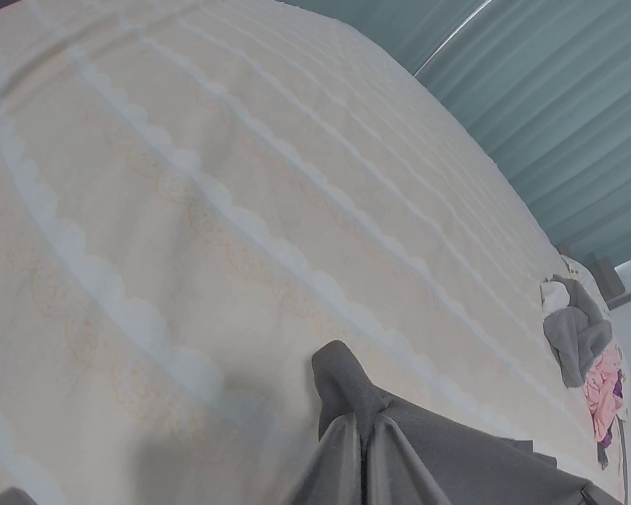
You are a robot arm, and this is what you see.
From where this photo was taken, how far away is the point at (523, 244)?
47.1 centimeters.
From where this photo was taken, how far away is the point at (516, 299)?
28.5 centimeters.
From where this photo was taken, how far away is the point at (312, 170)?
19.8 centimeters.
From where this photo was taken, how far away is the point at (437, 297)?
19.1 centimeters.
